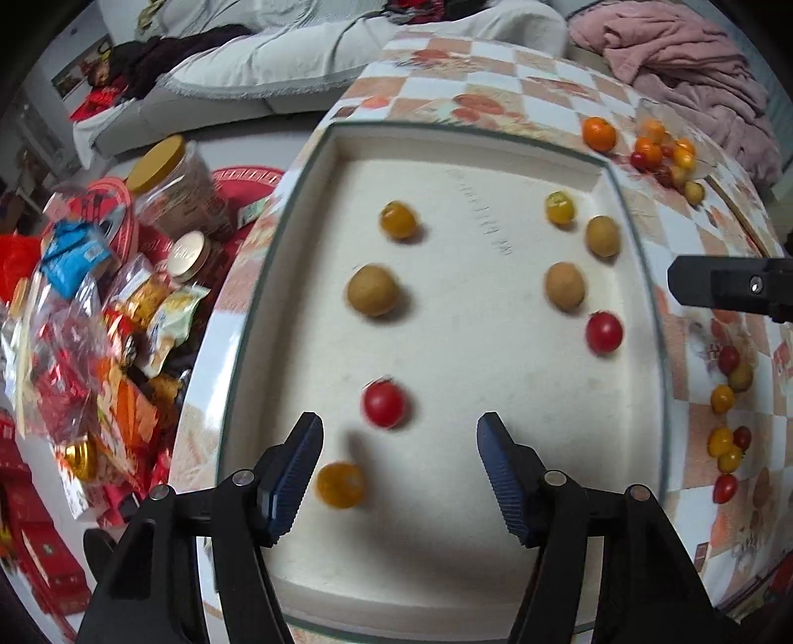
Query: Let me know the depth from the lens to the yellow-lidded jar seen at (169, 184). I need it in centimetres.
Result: Approx. 28.0 cm.
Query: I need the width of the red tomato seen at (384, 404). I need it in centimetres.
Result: Approx. 2.0 cm.
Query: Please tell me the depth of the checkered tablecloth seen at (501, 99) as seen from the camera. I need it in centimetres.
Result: Approx. 23.8 cm.
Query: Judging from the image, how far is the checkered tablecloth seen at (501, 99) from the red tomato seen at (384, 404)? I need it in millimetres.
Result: Approx. 324 mm.
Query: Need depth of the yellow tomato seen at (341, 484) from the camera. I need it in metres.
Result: Approx. 0.115 m.
